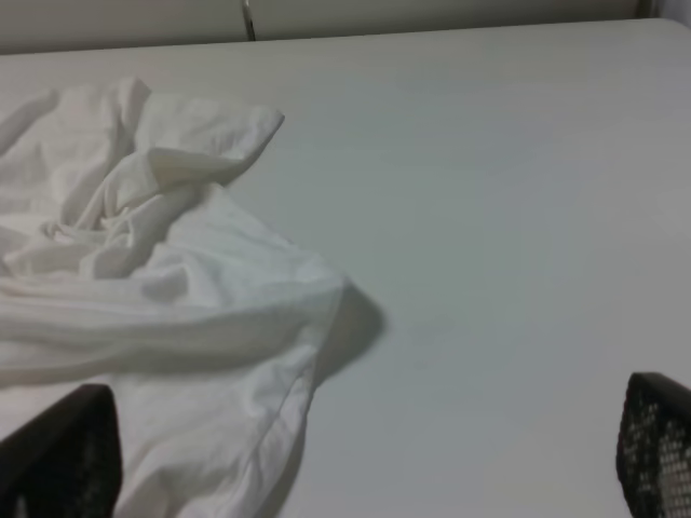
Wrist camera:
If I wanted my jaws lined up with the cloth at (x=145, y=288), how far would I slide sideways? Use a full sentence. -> Centering the tool tip on the cloth at (x=145, y=288) calls for a sideways translation of 14.0 centimeters to the left.
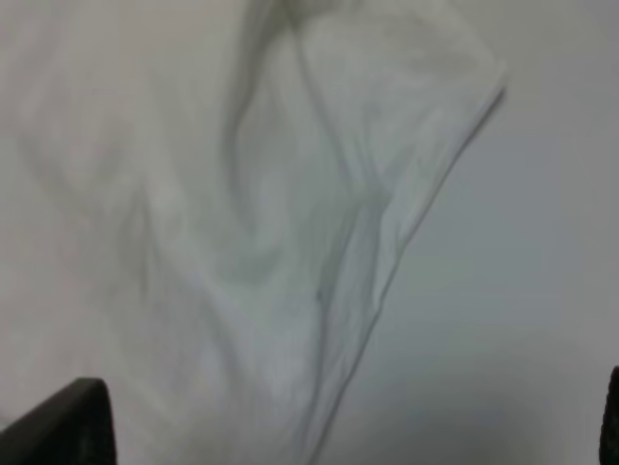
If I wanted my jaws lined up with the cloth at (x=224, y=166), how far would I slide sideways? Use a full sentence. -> Centering the tool tip on the cloth at (x=224, y=166) calls for a sideways translation of 4.1 centimeters to the left.
